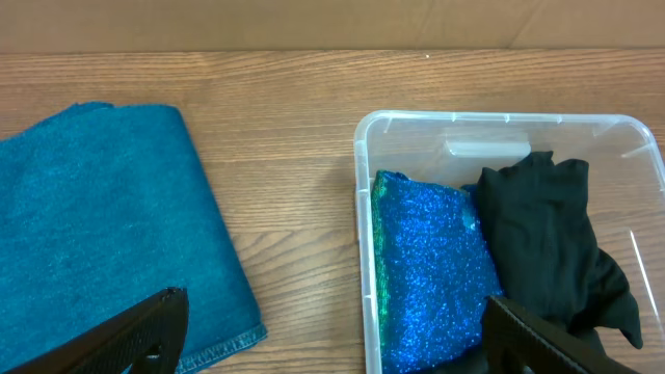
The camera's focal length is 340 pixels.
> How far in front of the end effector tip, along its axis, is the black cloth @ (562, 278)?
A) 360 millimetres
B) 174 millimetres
B
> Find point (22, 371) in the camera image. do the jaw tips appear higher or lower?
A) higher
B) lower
A
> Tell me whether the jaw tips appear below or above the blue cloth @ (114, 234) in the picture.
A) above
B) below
B
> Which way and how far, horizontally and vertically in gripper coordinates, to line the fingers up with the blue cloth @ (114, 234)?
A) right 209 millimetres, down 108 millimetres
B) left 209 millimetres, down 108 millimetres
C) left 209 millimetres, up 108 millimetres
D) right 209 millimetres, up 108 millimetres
B
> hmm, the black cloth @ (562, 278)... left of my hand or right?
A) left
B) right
B
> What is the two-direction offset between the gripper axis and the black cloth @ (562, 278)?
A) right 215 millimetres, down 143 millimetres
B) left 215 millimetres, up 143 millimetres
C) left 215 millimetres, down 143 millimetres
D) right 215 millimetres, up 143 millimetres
A
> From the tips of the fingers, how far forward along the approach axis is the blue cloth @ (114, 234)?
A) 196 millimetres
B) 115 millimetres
A
